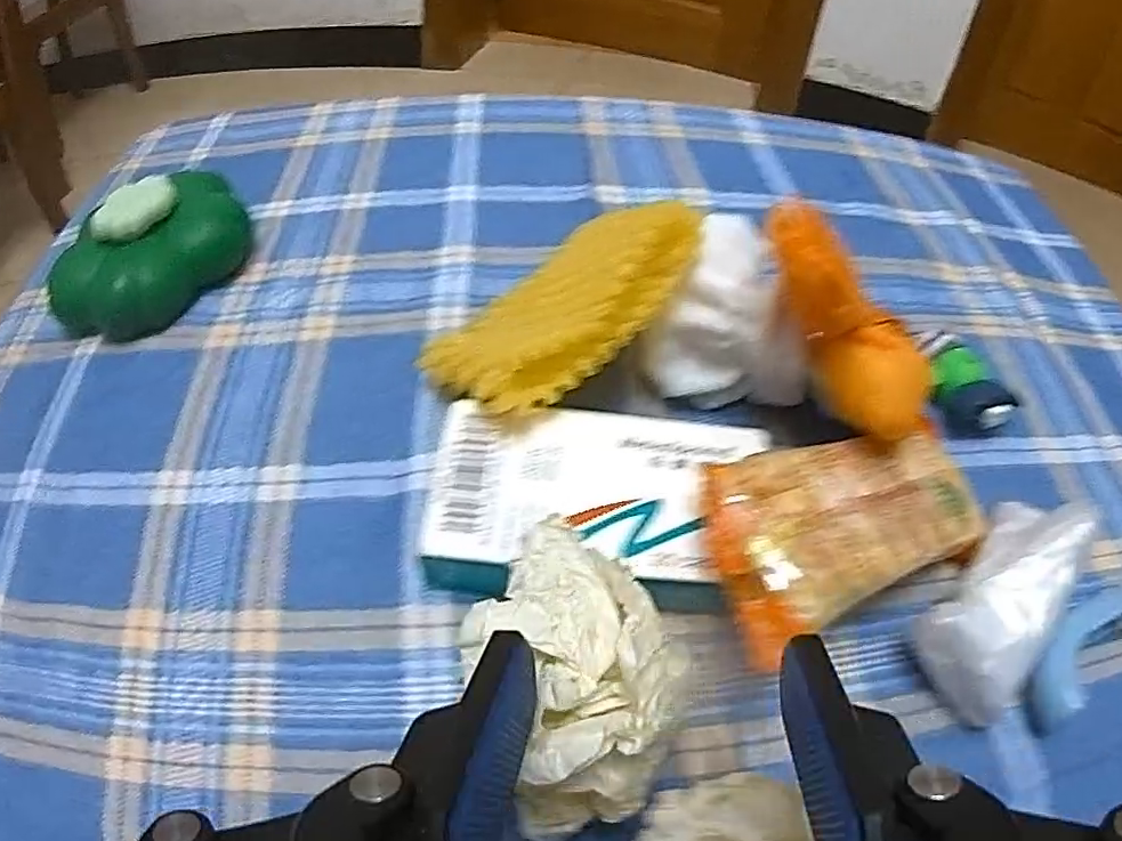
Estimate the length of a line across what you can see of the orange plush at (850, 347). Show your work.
Real span ≈ 6.6 cm
Edge pixels: (764, 231), (916, 434)
Span in pixels = √((916 - 764)² + (434 - 231)²) = 254 px
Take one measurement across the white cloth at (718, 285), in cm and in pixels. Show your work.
Real span ≈ 6.1 cm
Edge pixels: (715, 212), (723, 406)
Span in pixels = √((723 - 715)² + (406 - 212)²) = 194 px
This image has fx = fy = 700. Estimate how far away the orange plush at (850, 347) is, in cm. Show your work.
Distance = focal length × real span / span in pixels = 700 × 6.6 / 254 = 18.2 cm
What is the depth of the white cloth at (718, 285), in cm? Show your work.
Distance = focal length × real span / span in pixels = 700 × 6.1 / 194 = 22.0 cm
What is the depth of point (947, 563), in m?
0.200
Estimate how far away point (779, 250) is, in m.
0.166
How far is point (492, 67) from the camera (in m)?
1.596
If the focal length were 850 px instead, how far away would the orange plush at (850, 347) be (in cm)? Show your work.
Distance = focal length × real span / span in pixels = 850 × 6.6 / 254 = 22.1 cm
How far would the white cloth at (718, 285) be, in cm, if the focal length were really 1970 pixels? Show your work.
Distance = focal length × real span / span in pixels = 1970 × 6.1 / 194 = 61.9 cm
